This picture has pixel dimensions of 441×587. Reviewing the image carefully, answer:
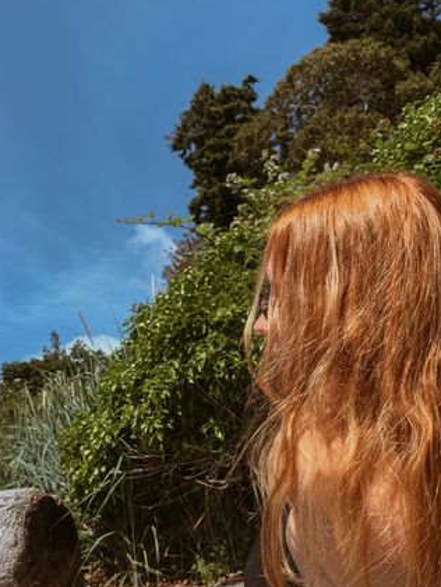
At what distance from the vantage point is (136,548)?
11.5 feet

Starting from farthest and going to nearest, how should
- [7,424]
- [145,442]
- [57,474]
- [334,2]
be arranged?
[334,2] > [7,424] > [57,474] > [145,442]

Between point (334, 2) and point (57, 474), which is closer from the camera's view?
point (57, 474)

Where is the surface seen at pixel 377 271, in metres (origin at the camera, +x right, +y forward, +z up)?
(0.28, 1.10, 0.04)

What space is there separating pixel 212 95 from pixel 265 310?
21.5 metres

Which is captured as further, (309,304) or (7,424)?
(7,424)

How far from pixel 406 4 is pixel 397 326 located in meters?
22.3

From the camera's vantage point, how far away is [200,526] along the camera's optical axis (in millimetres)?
3457

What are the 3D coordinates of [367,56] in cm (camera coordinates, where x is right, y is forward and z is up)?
(354, 1502, 568)

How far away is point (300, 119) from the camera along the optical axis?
615 inches

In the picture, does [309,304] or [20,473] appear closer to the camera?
[309,304]

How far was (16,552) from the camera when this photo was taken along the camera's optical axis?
3.28 meters

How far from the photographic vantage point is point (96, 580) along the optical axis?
3662 millimetres

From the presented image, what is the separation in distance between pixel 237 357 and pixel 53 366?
2517 millimetres

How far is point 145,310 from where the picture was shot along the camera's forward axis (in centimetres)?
366

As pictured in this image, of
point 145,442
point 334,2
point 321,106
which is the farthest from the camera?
point 334,2

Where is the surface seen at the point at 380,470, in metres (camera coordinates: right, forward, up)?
(0.25, 0.95, -0.28)

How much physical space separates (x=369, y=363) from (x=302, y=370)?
0.12 metres

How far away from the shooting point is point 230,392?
125 inches

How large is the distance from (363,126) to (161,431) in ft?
40.3

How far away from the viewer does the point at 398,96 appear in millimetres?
15044

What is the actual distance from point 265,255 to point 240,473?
7.62ft

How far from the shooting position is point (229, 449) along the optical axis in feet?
10.6
